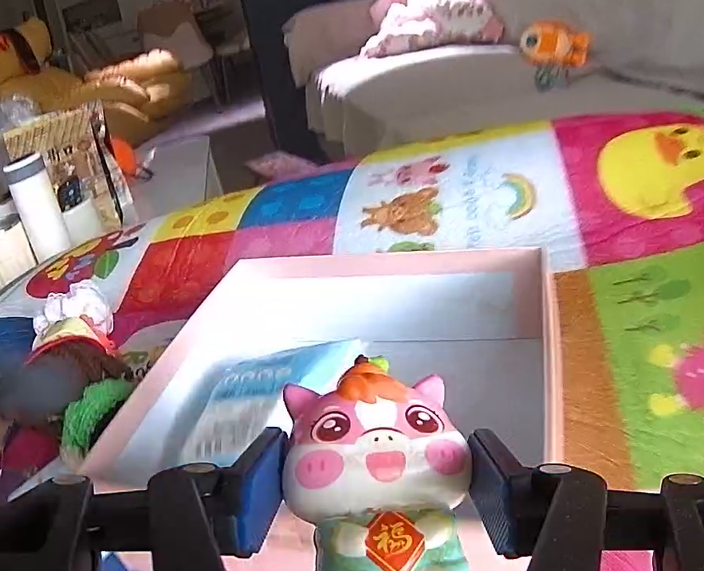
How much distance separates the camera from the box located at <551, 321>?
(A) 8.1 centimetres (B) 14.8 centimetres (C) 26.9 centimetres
C
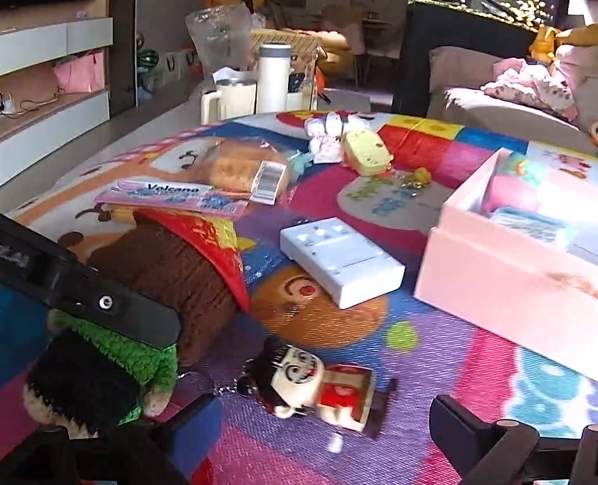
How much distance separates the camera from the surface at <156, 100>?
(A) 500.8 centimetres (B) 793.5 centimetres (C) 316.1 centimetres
C
